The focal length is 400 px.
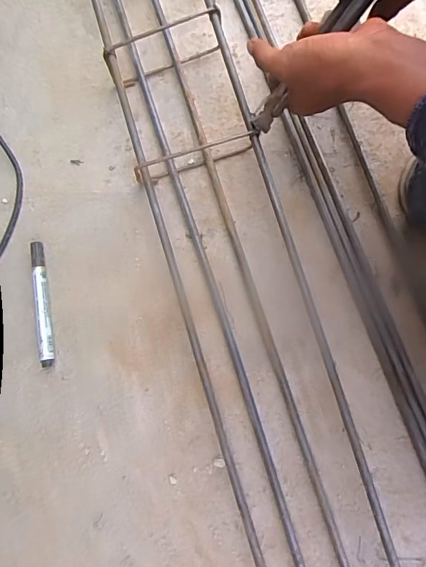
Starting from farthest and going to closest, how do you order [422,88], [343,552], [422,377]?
[422,377] > [343,552] > [422,88]

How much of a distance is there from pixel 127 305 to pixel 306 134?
0.302 meters

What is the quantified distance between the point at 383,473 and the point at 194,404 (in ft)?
0.709

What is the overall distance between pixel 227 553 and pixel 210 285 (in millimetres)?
280

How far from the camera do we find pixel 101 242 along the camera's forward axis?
0.480 m

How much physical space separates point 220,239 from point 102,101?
0.237 m

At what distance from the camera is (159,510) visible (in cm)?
42.3

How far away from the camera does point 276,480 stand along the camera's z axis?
1.374 ft

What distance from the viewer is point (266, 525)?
41.9 centimetres

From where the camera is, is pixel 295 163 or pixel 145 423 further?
pixel 295 163

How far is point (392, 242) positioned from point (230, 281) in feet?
0.663

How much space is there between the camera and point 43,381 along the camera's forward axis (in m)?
0.449

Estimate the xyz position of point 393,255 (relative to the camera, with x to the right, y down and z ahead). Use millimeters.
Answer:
(217, -33, 483)

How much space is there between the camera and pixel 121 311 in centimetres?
46.4

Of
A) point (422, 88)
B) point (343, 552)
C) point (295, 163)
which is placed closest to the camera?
point (422, 88)

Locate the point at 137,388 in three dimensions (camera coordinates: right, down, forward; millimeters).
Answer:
(-84, 117, 446)

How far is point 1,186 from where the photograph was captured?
0.493 meters

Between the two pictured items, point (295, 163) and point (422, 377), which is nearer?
point (422, 377)

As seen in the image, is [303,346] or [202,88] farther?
[202,88]

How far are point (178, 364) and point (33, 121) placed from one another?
35.7 centimetres

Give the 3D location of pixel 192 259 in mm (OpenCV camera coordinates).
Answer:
(-24, -28, 478)

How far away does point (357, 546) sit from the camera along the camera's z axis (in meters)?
0.412

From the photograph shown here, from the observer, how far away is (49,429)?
0.442 m
